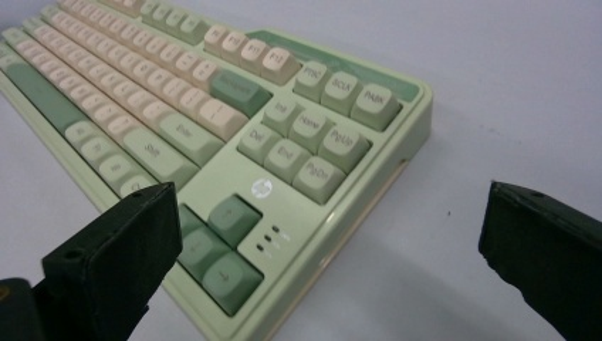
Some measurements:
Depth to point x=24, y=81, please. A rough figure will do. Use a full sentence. Point x=24, y=81 sits 9 inches from the camera.
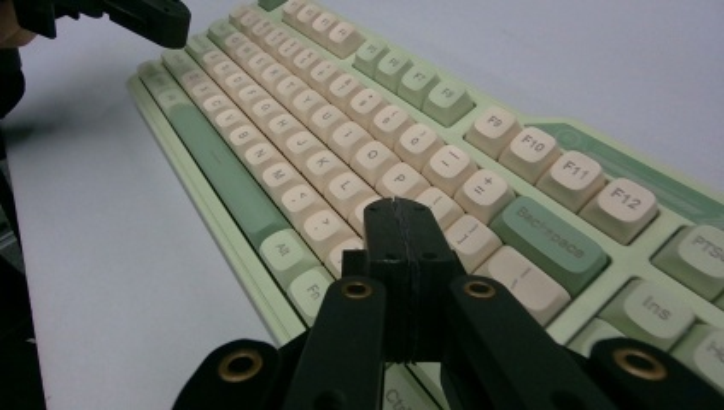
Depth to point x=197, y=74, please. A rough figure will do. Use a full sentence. Point x=197, y=74 sits 9 inches from the camera.
